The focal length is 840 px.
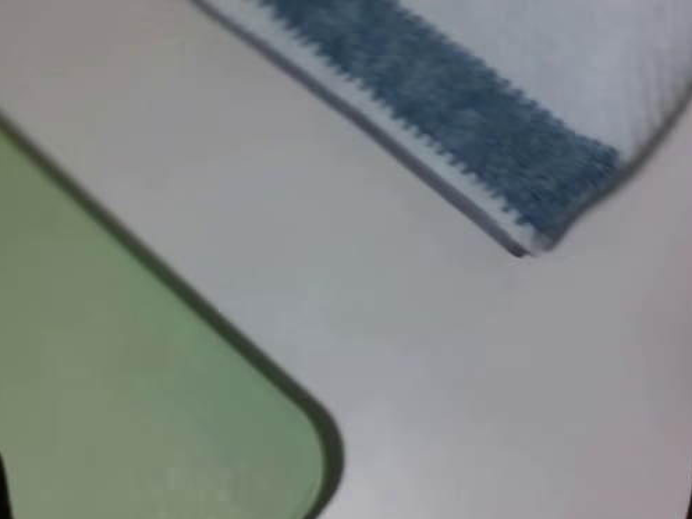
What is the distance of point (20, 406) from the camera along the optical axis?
19.86 inches

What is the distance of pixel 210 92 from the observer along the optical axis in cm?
50.0

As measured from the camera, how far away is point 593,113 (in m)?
0.42

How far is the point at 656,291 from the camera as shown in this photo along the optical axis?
400 mm

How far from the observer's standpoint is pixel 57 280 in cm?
51.2

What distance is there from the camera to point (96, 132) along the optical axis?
1.716ft

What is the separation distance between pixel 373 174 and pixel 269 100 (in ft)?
0.26

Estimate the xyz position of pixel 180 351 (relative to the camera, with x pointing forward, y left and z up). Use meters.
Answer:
(0.474, 0.094, -0.052)

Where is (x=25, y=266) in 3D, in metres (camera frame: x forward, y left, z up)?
(0.522, 0.200, -0.004)

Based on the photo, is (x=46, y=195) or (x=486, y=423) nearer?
(x=486, y=423)

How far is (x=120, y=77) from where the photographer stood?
524 millimetres

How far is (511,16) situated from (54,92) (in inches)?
11.28

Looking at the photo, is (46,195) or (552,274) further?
(46,195)

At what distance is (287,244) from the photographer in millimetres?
465

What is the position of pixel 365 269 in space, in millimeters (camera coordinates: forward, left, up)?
(447, -10, -5)

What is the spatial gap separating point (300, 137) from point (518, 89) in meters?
0.12

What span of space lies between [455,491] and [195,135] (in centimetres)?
24.9

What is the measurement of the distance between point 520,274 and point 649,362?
0.07 meters

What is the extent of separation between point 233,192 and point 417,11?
0.14m

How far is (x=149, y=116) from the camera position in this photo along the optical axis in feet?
1.68
